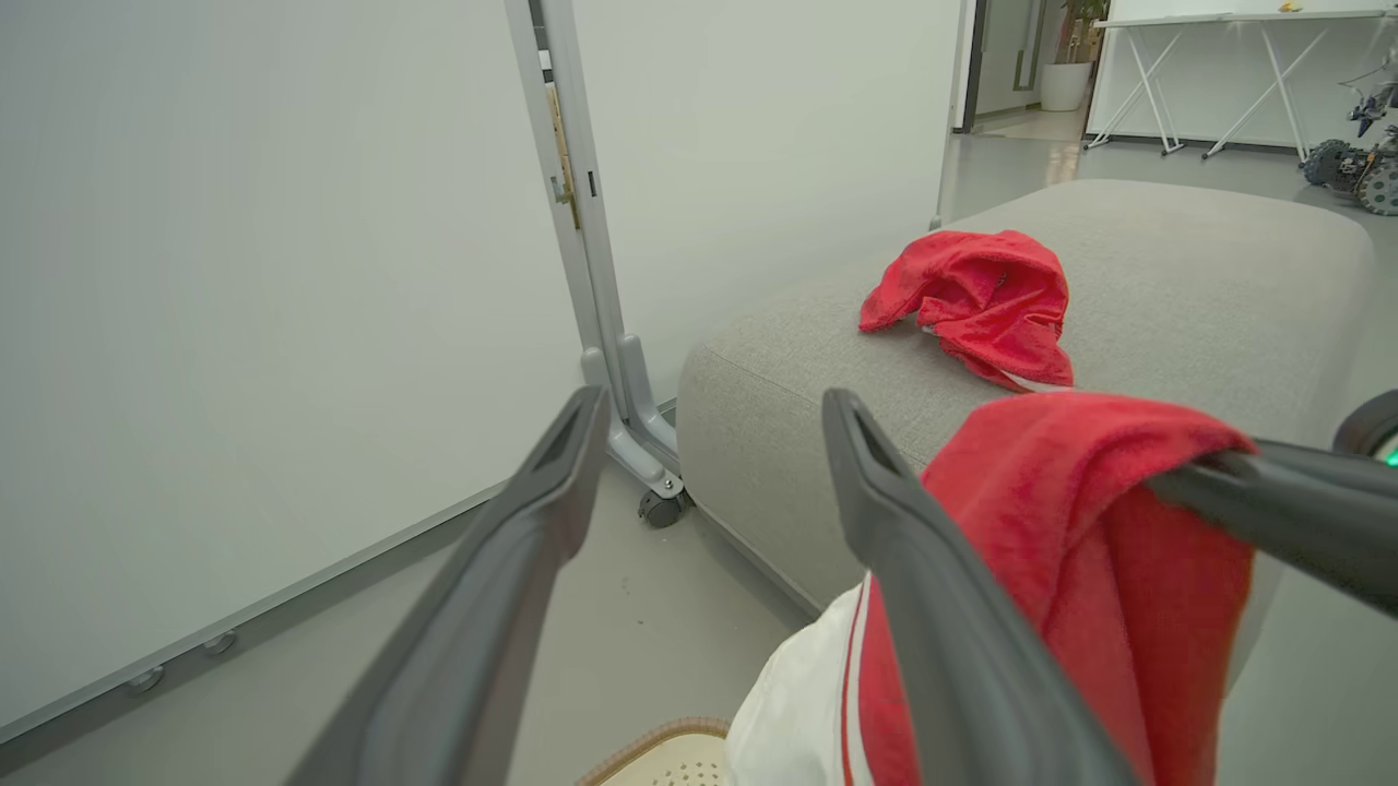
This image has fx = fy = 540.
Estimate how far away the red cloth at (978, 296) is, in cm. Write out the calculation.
True span: about 16.2 cm
Opposite edges: (893, 263), (1060, 329)
Span in the image = sqrt((1060 - 893)^2 + (329 - 263)^2) = 180 px
Distance from the camera = focal length * true span / span in the image = 540 * 16.2 / 180 = 48.6 cm
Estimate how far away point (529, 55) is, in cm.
66.2
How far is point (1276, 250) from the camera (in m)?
0.668
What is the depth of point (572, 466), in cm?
8.3
